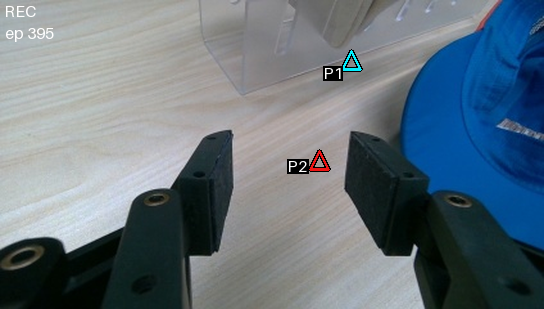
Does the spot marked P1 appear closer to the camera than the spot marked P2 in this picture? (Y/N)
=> N.
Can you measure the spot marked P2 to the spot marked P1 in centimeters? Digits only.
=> 10.6
